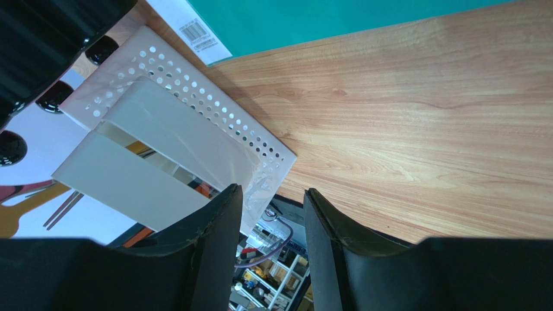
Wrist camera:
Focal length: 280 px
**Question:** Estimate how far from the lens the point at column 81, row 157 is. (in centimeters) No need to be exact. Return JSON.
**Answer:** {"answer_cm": 18}

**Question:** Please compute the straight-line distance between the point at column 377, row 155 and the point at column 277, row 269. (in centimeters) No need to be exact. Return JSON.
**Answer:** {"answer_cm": 471}

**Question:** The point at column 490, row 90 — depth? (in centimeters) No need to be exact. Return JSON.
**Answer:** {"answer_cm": 12}

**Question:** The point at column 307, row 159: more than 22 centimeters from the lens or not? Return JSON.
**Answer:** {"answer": true}

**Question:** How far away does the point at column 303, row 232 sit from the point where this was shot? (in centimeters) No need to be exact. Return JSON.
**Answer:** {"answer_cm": 71}

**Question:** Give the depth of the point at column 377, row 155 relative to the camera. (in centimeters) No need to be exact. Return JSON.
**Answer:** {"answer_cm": 22}

